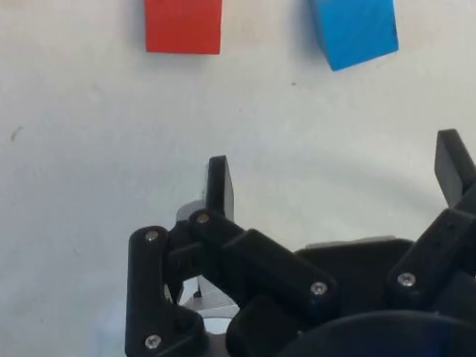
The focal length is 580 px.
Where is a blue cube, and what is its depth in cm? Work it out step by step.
Pixel: (356, 29)
Endpoints: (318, 36), (394, 19)
Apparent size = sqrt((394 - 318)^2 + (36 - 19)^2) = 78 px
True size: about 5.1 cm
Distance from the camera = focal length * true size / apparent size = 580 * 5.1 / 78 = 37.9 cm
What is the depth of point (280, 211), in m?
0.545
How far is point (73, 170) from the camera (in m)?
0.494
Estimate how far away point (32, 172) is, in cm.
49.1
